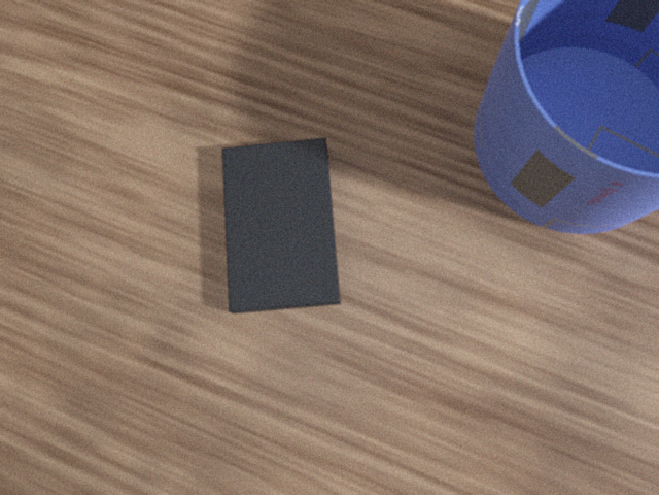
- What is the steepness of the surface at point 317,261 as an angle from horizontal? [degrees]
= 0
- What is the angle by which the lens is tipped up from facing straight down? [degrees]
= 12
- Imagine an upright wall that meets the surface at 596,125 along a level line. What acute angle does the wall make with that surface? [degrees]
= 90
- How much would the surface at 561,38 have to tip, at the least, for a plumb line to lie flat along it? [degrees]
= 2
